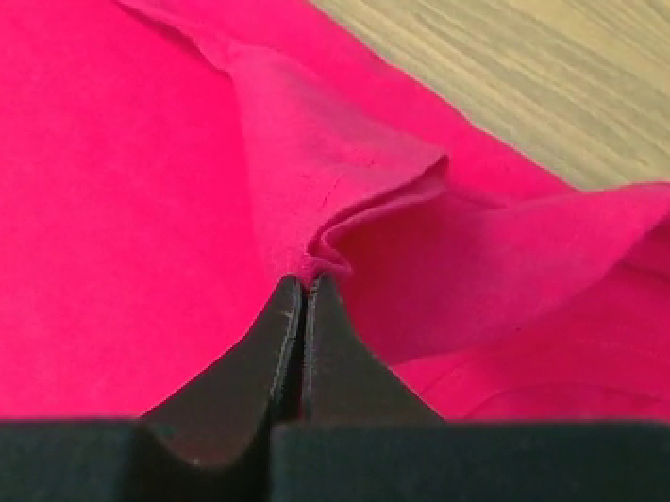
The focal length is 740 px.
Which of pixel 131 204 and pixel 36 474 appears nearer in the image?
pixel 36 474

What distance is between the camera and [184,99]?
0.406 metres

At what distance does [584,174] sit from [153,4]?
0.258 metres

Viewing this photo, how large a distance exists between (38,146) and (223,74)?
0.406 feet

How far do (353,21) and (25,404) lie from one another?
0.270 m

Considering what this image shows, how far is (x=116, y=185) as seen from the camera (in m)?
0.410

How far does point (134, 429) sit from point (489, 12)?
35.8 cm

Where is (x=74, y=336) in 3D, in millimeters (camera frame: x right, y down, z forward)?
(-140, 46, 401)

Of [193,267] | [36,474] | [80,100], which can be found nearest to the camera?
[36,474]

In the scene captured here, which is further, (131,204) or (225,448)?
(131,204)

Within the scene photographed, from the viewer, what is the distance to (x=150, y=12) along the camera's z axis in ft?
1.363

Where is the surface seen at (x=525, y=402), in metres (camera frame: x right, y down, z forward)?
(0.082, 0.065, 0.323)

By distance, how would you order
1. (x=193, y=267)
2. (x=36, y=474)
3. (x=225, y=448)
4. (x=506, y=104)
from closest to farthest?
(x=36, y=474) < (x=225, y=448) < (x=506, y=104) < (x=193, y=267)

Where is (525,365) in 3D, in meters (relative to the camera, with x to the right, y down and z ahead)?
(0.082, 0.049, 0.324)

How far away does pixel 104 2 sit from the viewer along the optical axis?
437 millimetres

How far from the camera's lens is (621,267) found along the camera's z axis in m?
0.314

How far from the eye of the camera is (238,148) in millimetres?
389

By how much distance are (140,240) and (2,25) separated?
0.185 meters

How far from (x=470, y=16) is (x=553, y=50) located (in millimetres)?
46

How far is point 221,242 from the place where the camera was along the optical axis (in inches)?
15.09

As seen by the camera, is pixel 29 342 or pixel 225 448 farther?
pixel 29 342

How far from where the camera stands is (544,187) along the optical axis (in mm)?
334

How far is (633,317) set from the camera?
313 mm
